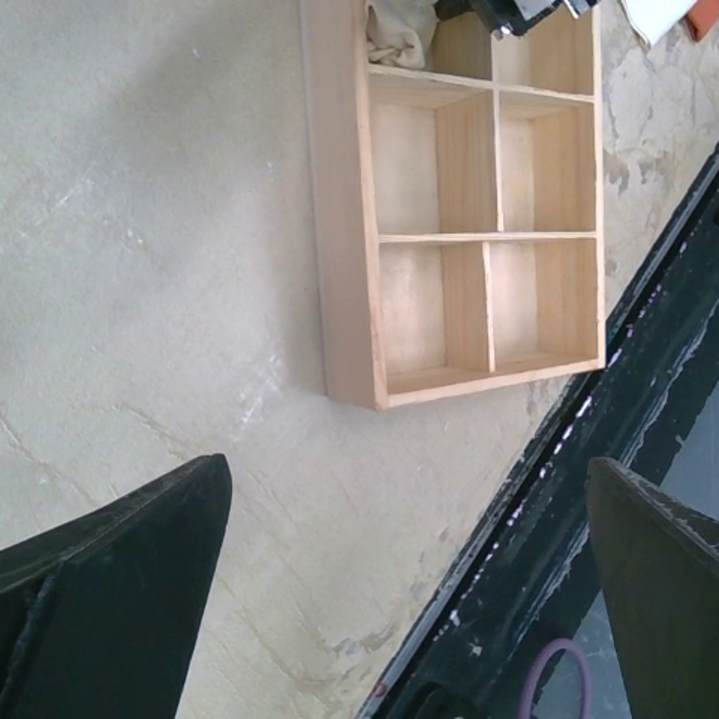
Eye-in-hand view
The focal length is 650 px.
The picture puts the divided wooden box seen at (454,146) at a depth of 36 cm.
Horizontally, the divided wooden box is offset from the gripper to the right.
